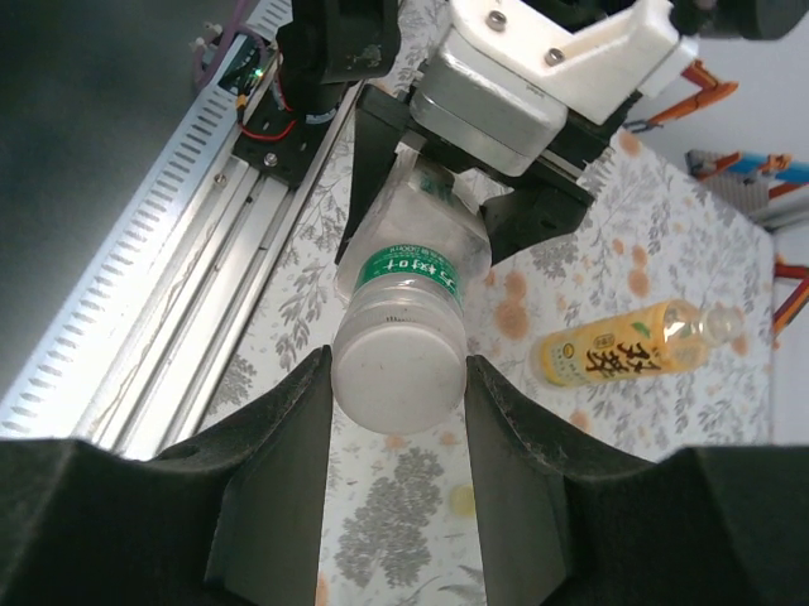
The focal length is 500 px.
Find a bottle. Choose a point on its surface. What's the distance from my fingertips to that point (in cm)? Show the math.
Where the fingertips would meet: at (401, 365), depth ~ 14.9 cm
Bottle: at (664, 337), depth ~ 40.6 cm
Forward = object depth - fingertip depth = 40.6 - 14.9 = 25.7 cm
Right of the fingertips ~ 21.3 cm
Down from the fingertips ~ 1.1 cm
Straight-line distance = sqrt(forward**2 + right**2 + down**2) = sqrt(25.7**2 + 21.3**2 + 1.1**2) = 33.4 cm
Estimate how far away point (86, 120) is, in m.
0.42
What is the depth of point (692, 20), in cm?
12.1
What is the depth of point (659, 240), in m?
0.70
